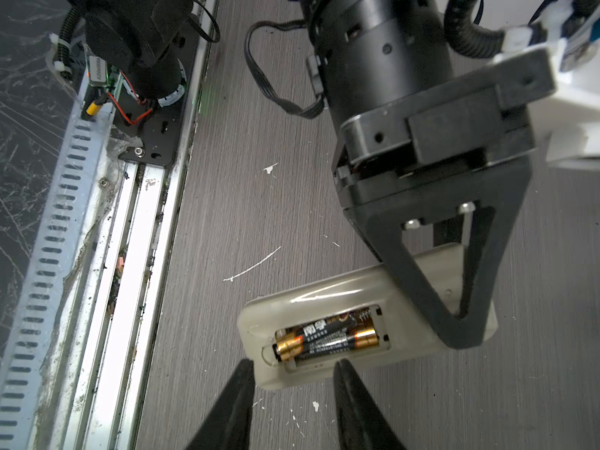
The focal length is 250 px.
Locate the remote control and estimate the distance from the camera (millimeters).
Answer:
(334,296), 128 millimeters

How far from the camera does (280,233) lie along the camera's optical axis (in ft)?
1.07

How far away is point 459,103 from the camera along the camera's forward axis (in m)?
0.08

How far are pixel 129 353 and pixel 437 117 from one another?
33.5cm

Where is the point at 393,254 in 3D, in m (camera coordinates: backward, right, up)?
(-0.106, 0.039, -0.012)

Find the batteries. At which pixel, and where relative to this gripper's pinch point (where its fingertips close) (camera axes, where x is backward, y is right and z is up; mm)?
[326, 338], offset (-36, 16, -4)

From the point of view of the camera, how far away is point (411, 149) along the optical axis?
85 mm

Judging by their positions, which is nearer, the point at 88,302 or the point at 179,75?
the point at 88,302

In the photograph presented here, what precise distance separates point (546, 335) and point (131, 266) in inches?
23.33

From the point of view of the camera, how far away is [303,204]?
0.34 m

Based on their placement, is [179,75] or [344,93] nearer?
[344,93]

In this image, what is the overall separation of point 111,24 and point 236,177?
170 millimetres

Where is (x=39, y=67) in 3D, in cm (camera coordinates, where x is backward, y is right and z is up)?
(-28.7, -30.0, 17.0)

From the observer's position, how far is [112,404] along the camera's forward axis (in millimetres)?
255

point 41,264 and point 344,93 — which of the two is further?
point 41,264

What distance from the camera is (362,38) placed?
103 mm

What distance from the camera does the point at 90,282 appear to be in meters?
0.27

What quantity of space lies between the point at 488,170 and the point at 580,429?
547 mm

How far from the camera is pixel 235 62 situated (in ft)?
1.15
